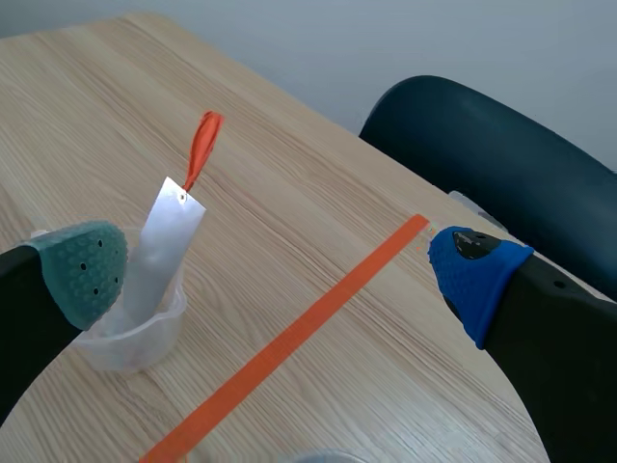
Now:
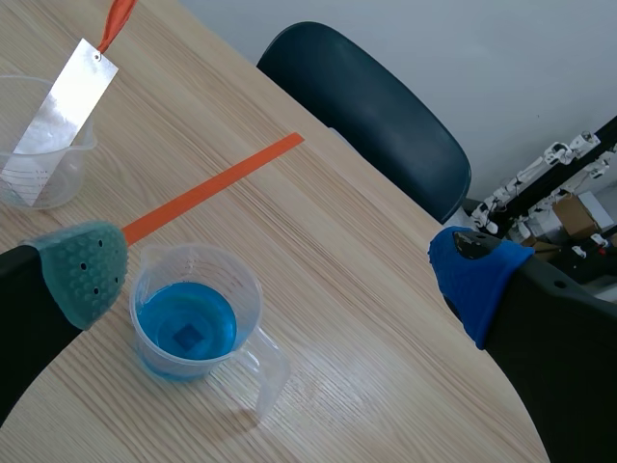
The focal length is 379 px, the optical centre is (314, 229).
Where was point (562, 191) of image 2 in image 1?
out of view
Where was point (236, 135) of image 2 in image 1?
[348, 231]
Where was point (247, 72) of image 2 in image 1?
[352, 148]
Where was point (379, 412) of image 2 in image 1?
out of view
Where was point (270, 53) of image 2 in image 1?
[375, 117]
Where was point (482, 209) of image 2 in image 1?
out of view
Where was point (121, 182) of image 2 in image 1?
[223, 317]
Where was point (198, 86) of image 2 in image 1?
[299, 176]
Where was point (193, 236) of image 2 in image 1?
[307, 384]
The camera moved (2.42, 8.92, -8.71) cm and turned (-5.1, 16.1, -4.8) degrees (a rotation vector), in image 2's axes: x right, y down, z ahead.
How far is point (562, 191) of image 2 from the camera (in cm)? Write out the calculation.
Match in image 1: out of view, so can't triangulate
Depth by eye ≈ 172.6 cm
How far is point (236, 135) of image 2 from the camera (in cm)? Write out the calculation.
Match in image 1: (348, 231)
Lens distortion: small
Corrected for the turn = (348, 231) rotated by (5.1, -16.1, 4.8) degrees = (242, 195)
Parallax in y = 195 − 135 = 60 px
Pixels from centre = 195 − 229 = -34 px
Depth = (focal length × move down − pixels from centre × move ahead) / parallax = (379 × 8.92 − (-34) × (-8.71)) / 60 = (3380.68 − 296.14) / 60 = 3084.54 / 60 = 51.4 cm
